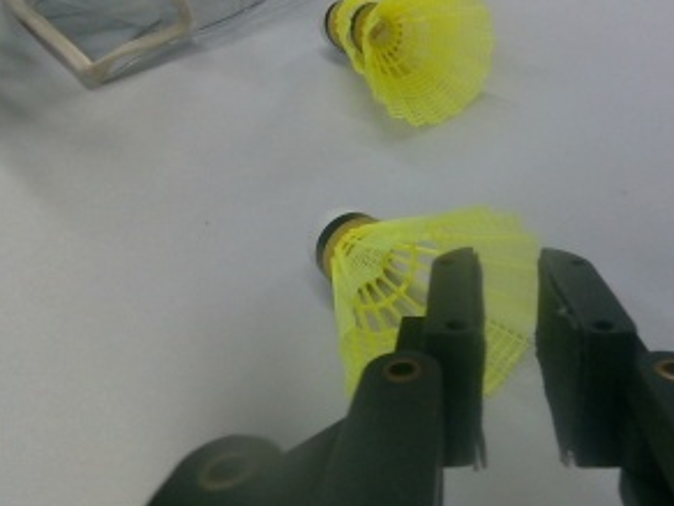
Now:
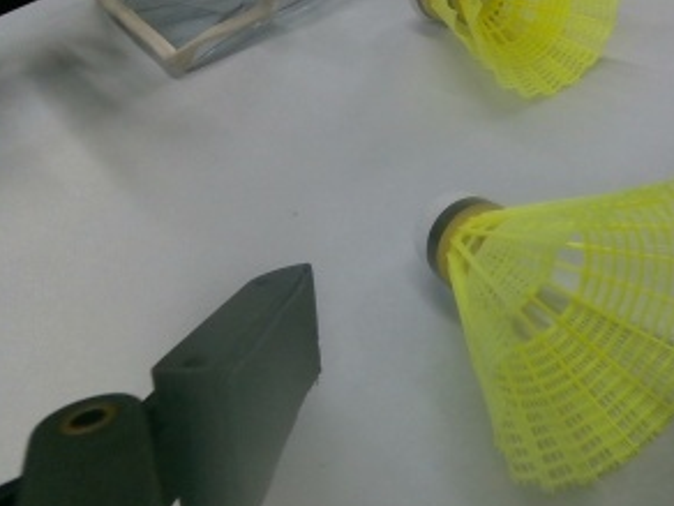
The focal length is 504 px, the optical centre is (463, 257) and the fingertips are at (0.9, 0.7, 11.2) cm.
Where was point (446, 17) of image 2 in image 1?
[349, 51]
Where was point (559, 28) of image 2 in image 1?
[447, 66]
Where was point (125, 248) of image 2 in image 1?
[40, 252]
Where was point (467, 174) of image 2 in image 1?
[358, 191]
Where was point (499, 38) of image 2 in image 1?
[396, 71]
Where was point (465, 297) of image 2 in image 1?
[337, 293]
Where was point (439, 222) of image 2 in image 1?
[325, 233]
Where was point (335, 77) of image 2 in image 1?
[249, 97]
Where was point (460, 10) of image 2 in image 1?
[360, 46]
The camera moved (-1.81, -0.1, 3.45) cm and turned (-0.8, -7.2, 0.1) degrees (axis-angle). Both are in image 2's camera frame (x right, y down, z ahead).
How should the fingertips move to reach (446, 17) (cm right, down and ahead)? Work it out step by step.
Same point in image 1: (349, 51)
Lens distortion: small
Corrected for the turn = (349, 51) rotated by (0.8, 7.2, -0.1) degrees = (413, 47)
Shift in x = 413 - 446 = -33 px
Pixels from centre = 413 - 463 = -50 px
Depth = (focal length * move right - pixels from centre * move ahead) / shift = (504 * (-1.81) - (-50) * 3.45) / (-33) = (-912.24 - (-172.5)) / (-33) = -739.74 / (-33) = 22.4 cm
Right of the camera = (x - centre x) * depth / focal length = (446 - 463) * 22.4 / 504 = -0.8 cm
Down from the camera = (y - centre y) * depth / focal length = (17 - 257) * 22.4 / 504 = -10.7 cm
Offset = (right, down, depth) - fingertips = (-0.8, -10.7, 22.4) - (0.9, 0.7, 11.2) = (-1.7, -11.4, 11.2) cm
If I closed now, would that point be between the fingertips? no
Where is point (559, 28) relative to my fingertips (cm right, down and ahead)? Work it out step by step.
Same point in image 1: (447, 66)
Lens distortion: small
Corrected for the turn = (447, 66) rotated by (0.8, 7.2, -0.1) degrees = (510, 57)
Shift in x = 510 - 559 = -49 px
Pixels from centre = 510 - 463 = 47 px
Depth = (focal length * move right - pixels from centre * move ahead) / shift = (504 * (-1.81) - 47 * 3.45) / (-49) = (-912.24 - 162.15) / (-49) = -1074.39 / (-49) = 21.9 cm
Right of the camera = (x - centre x) * depth / focal length = (559 - 463) * 21.9 / 504 = 4.2 cm
Down from the camera = (y - centre y) * depth / focal length = (28 - 257) * 21.9 / 504 = -10.0 cm
Offset = (right, down, depth) - fingertips = (4.2, -10.0, 21.9) - (0.9, 0.7, 11.2) = (3.3, -10.7, 10.7) cm
If I closed now, would that point be between the fingertips? no
